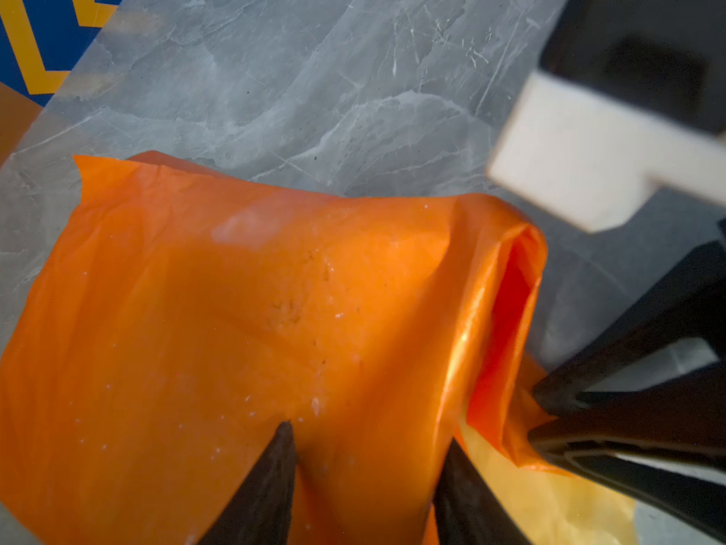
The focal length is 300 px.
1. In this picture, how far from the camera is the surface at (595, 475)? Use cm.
11 centimetres
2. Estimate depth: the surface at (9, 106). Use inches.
12 inches
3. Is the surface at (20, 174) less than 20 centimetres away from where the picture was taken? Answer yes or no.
No
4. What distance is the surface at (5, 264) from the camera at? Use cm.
27 centimetres
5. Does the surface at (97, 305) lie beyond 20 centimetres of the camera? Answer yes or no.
No
